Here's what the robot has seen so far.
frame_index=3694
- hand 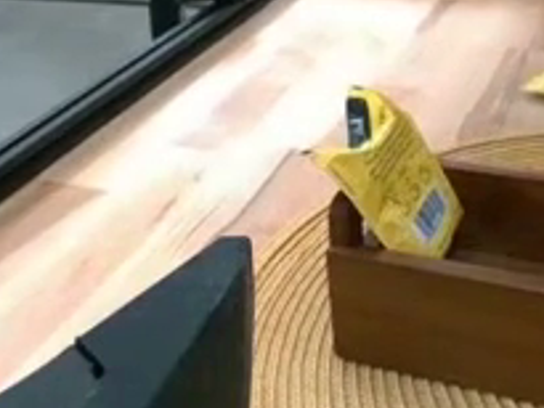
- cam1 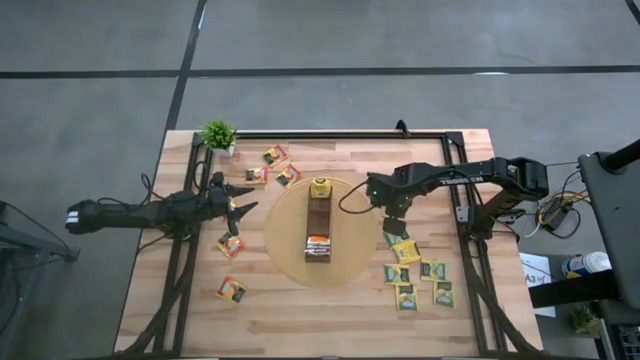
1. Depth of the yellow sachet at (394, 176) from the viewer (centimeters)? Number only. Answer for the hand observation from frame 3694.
30.3
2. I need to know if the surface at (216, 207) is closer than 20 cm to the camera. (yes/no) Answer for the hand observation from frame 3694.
no
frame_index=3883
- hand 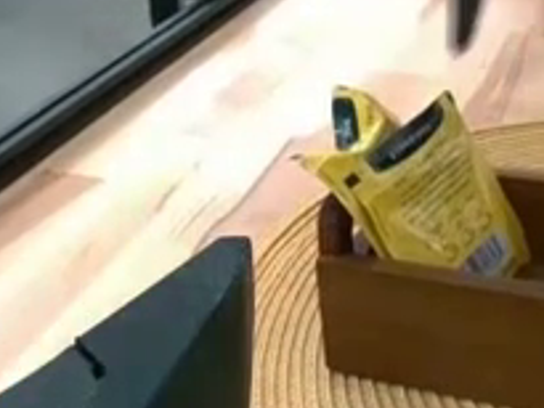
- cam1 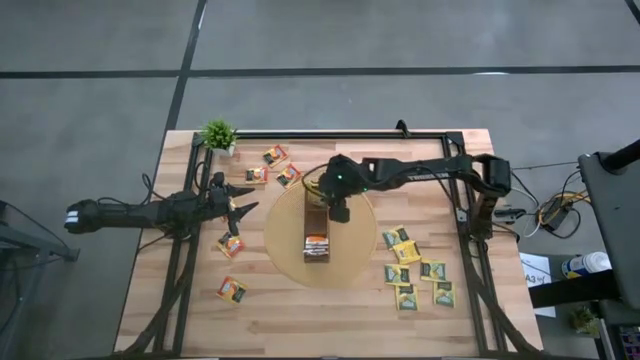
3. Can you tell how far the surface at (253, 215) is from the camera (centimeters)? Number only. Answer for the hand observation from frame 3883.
40.3
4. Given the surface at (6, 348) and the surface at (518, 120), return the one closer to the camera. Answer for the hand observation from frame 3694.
surface at (6, 348)
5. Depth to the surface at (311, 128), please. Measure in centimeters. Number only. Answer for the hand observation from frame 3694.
48.3
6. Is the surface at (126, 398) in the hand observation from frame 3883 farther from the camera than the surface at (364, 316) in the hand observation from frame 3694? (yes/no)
no
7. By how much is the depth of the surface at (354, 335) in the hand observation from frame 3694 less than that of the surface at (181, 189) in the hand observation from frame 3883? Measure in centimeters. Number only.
11.9
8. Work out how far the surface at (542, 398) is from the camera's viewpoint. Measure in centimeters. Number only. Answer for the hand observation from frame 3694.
29.1
